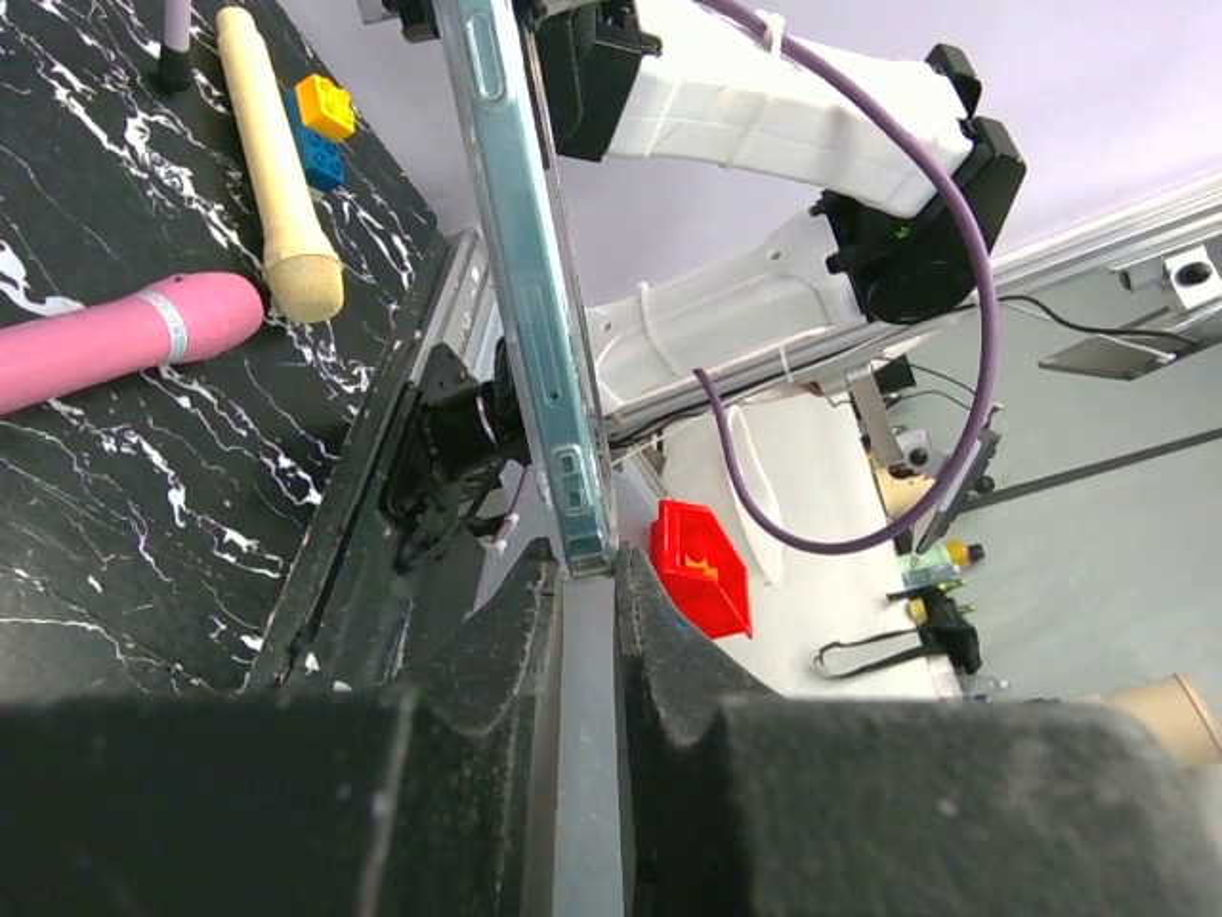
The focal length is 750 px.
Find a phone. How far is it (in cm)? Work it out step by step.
Location: (485, 46)
Edge pixels: (496, 292), (575, 276)
Span in pixels = √((575 - 496)² + (292 - 276)²) = 81 px
Actual span ≈ 1.2 cm
Distance = focal length · actual span / span in pixels = 750 · 1.2 / 81 = 11.1 cm
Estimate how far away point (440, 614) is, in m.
0.544
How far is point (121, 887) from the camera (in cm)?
2.8
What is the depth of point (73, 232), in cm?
37.9
